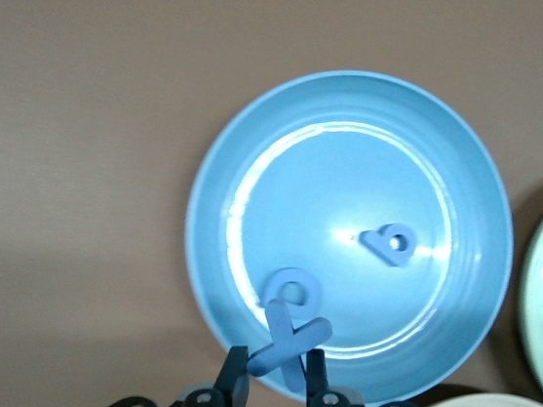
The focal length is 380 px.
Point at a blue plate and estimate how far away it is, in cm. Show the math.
Position in the image: (337, 156)
Opposite edges: (201, 169), (505, 290)
Size in the image = sqrt((505 - 201)^2 + (290 - 169)^2) = 327 px
True size ≈ 19.7 cm
Depth = focal length * true size / size in the image = 380 * 19.7 / 327 = 22.9 cm
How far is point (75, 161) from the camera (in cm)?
21.9
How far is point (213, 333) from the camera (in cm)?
22.9
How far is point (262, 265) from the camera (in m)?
0.23
